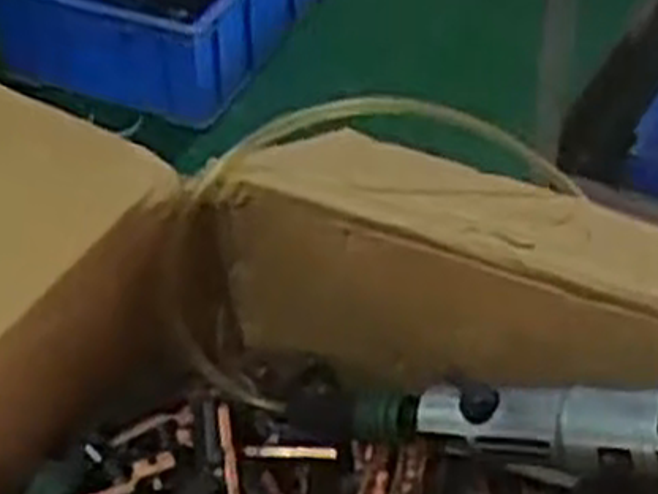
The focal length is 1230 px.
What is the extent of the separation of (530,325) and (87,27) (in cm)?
102.6

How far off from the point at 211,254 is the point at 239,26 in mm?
905

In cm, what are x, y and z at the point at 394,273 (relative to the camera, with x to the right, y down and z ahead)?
(3.4, 1.3, 63.2)

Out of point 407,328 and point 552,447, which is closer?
point 552,447

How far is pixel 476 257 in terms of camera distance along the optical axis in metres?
0.600

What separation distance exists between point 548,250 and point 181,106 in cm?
106.8

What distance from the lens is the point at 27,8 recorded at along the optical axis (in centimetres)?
151.5

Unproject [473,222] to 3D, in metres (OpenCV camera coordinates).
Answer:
(0.076, -0.013, 0.647)

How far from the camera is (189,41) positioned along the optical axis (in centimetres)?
150.9

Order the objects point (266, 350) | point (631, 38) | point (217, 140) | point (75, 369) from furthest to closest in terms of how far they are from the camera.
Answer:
point (217, 140) > point (631, 38) > point (266, 350) > point (75, 369)

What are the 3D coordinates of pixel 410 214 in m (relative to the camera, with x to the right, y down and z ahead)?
(0.042, -0.017, 0.631)

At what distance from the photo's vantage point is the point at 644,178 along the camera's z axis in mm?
1197

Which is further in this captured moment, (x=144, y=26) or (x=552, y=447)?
(x=144, y=26)

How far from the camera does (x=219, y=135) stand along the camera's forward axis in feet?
5.225

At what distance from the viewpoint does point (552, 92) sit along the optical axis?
51.25 inches

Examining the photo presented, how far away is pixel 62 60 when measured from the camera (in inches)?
62.76

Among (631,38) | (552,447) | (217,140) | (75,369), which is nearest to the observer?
(552,447)

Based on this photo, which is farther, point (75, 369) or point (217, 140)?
point (217, 140)

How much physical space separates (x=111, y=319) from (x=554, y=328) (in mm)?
235

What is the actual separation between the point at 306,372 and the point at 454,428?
133 millimetres

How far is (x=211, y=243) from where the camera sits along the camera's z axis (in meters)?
0.677

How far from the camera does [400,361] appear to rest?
678 mm

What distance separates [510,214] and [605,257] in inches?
3.37
